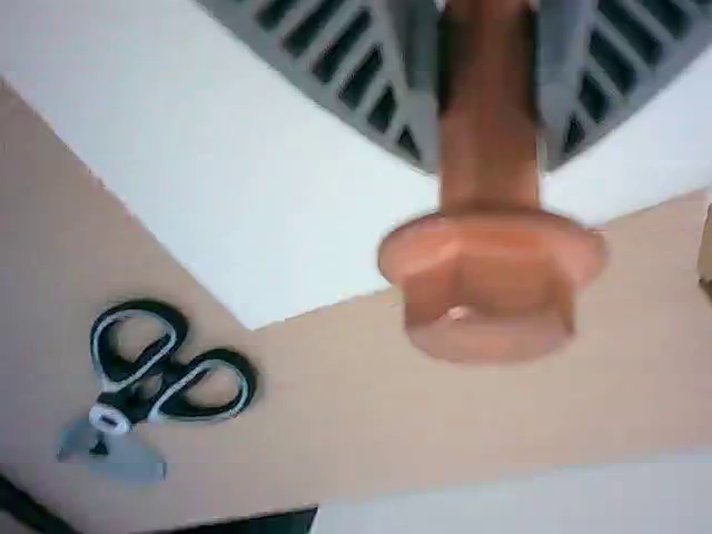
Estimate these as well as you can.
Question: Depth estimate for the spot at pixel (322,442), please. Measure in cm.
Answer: The depth is 31 cm.

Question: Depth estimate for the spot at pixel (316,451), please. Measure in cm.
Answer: The depth is 31 cm.

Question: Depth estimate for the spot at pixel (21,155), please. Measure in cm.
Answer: The depth is 29 cm.

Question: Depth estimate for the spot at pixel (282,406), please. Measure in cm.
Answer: The depth is 31 cm.

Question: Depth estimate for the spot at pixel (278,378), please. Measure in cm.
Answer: The depth is 31 cm.

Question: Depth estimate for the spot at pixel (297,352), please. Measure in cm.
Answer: The depth is 32 cm.

